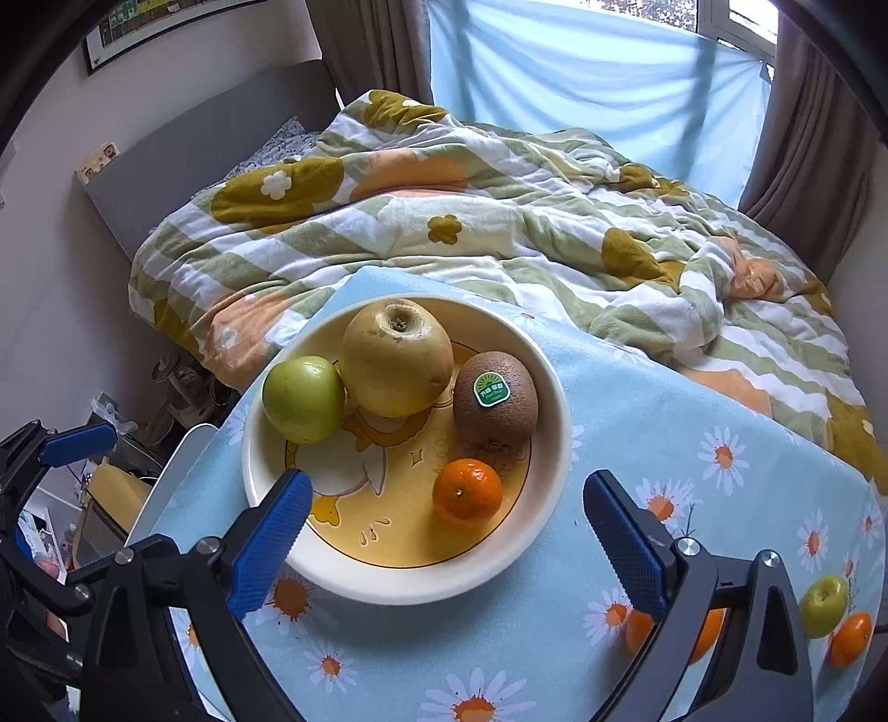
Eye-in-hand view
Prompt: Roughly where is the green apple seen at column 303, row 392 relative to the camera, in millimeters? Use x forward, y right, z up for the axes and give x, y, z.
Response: [185, -81, -7]

